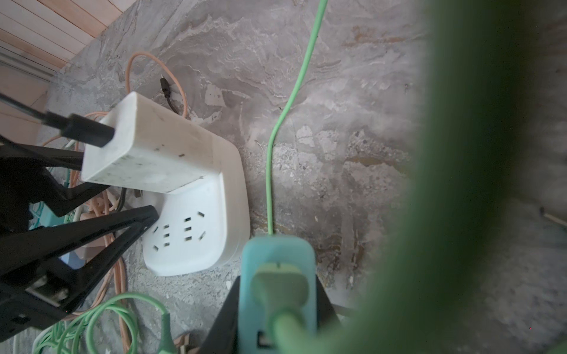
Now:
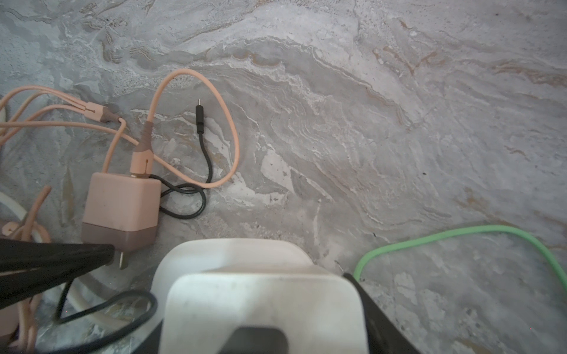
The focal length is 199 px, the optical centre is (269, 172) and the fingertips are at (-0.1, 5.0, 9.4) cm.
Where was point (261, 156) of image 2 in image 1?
[204, 92]
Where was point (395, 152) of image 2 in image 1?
[292, 33]
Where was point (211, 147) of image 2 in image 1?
[176, 103]
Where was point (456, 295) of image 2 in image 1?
[346, 124]
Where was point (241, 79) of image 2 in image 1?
[186, 45]
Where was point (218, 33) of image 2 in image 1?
[170, 21]
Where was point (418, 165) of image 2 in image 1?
[311, 32]
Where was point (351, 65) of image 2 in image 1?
out of view
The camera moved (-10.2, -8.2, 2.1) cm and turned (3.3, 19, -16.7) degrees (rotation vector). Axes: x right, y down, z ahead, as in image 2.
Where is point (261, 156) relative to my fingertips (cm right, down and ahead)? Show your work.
Same point in image 1: (204, 92)
Lens distortion: small
Corrected for the turn = (204, 92) rotated by (-3.3, -19, 16.7) degrees = (153, 66)
Parallax in x = 153 - 261 = -108 px
Pixels from centre = 153 - 269 = -116 px
Depth = (focal length · move right - pixels from centre · move ahead) / parallax = (199 · (-10.2) - (-116) · 2.1) / (-108) = (-2029.8 - (-243.6)) / (-108) = -1786.2 / (-108) = 16.5 cm
Right of the camera = (x - centre x) · depth / focal length = (261 - 269) · 16.5 / 199 = -0.7 cm
Down from the camera = (y - centre y) · depth / focal length = (156 - 172) · 16.5 / 199 = -1.3 cm
From the fingertips = (right, down, depth) - fingertips = (-0.7, -1.3, 16.5) - (-0.1, 5.0, 9.4) = (-0.6, -6.3, 7.1) cm
Between the fingers? no
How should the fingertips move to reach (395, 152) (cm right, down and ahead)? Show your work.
Same point in image 1: (292, 33)
Lens distortion: small
Corrected for the turn = (292, 33) rotated by (-3.3, -19, 16.7) degrees = (263, 54)
Parallax in x = 263 - 395 = -132 px
Pixels from centre = 263 - 269 = -6 px
Depth = (focal length · move right - pixels from centre · move ahead) / parallax = (199 · (-10.2) - (-6) · 2.1) / (-132) = (-2029.8 - (-12.6)) / (-132) = -2017.2 / (-132) = 15.3 cm
Right of the camera = (x - centre x) · depth / focal length = (395 - 269) · 15.3 / 199 = 9.7 cm
Down from the camera = (y - centre y) · depth / focal length = (152 - 172) · 15.3 / 199 = -1.5 cm
From the fingertips = (right, down, depth) - fingertips = (9.7, -1.5, 15.3) - (-0.1, 5.0, 9.4) = (9.8, -6.5, 5.9) cm
Between the fingers? no
